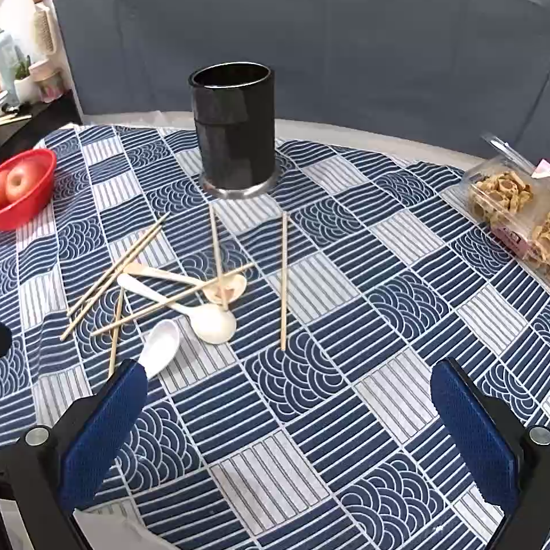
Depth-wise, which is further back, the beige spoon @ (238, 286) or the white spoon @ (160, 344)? It's the beige spoon.
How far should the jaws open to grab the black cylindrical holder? Somewhere near 10.0 centimeters.
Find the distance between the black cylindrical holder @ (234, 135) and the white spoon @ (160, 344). Just about 25.4 centimeters.
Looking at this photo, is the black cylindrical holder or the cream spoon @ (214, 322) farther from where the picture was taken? My answer is the black cylindrical holder.
